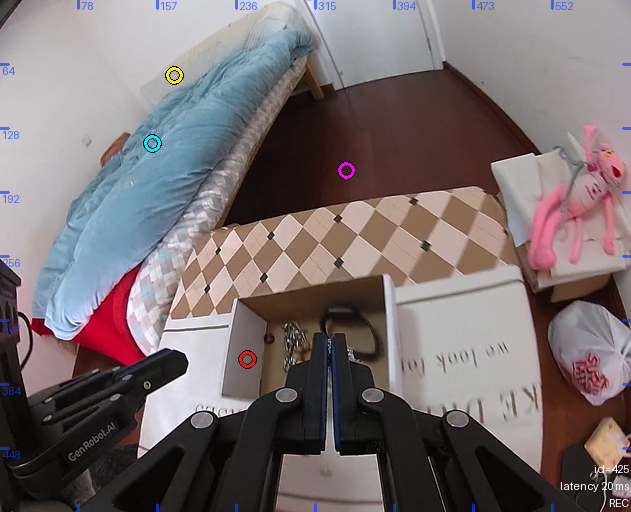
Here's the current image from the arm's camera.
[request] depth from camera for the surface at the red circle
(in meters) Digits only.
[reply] 0.301
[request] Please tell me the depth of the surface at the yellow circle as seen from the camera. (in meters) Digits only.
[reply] 1.738
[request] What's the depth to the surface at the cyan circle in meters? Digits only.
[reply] 1.086
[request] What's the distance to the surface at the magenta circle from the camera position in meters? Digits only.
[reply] 1.256
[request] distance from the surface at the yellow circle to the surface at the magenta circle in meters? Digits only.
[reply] 1.863
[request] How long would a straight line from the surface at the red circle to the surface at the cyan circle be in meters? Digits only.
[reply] 1.268
